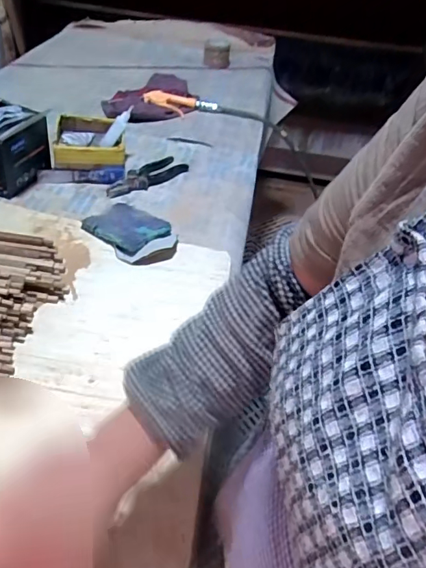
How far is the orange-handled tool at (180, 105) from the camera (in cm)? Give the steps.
Opposite edges: (142, 96), (219, 111)
True size across the line of sight ≈ 19.9 cm
Size in the image = sqrt((219 - 142)^2 + (111 - 96)^2) = 78 px
Focal length ≈ 480 px
Distance = focal length * true size / size in the image = 480 * 19.9 / 78 = 122.5 cm
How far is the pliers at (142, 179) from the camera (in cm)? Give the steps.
Opposite edges: (106, 195), (187, 164)
True size across the line of sight ≈ 17.3 cm
Size in the image = sqrt((187 - 106)^2 + (195 - 164)^2) = 87 px
Distance = focal length * true size / size in the image = 480 * 17.3 / 87 = 95.4 cm
